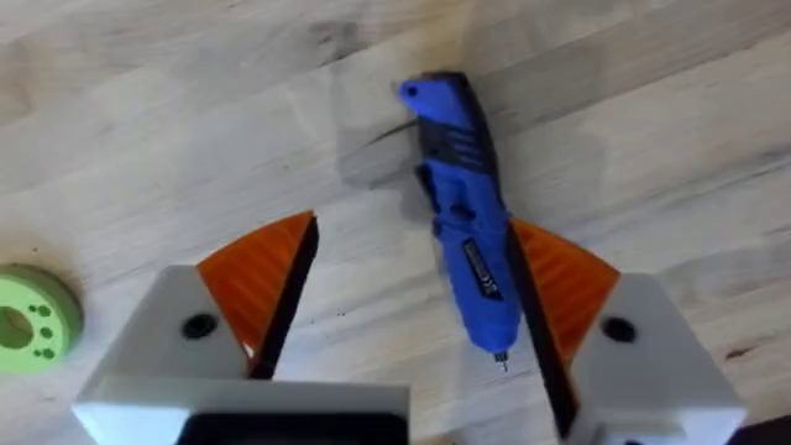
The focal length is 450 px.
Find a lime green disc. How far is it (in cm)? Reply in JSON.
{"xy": [40, 309], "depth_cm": 35.6}
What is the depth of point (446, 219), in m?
0.306
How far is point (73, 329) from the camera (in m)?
0.375
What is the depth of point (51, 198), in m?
0.348
